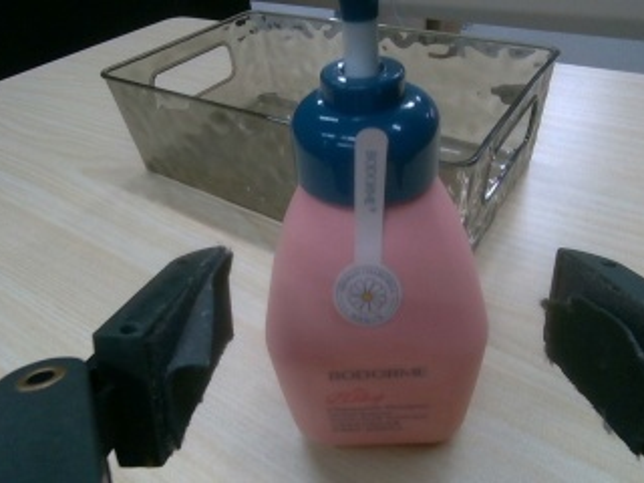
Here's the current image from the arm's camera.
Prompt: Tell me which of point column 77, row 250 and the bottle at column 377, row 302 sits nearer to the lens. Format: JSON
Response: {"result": "bottle at column 377, row 302"}

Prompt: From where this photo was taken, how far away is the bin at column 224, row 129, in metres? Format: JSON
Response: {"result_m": 0.254}

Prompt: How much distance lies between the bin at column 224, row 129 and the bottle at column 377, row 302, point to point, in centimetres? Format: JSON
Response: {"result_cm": 17.5}

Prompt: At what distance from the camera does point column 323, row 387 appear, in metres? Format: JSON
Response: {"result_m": 0.137}

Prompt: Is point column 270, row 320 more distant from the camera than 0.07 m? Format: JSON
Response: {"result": true}

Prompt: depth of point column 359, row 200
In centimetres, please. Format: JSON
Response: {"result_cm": 10.3}

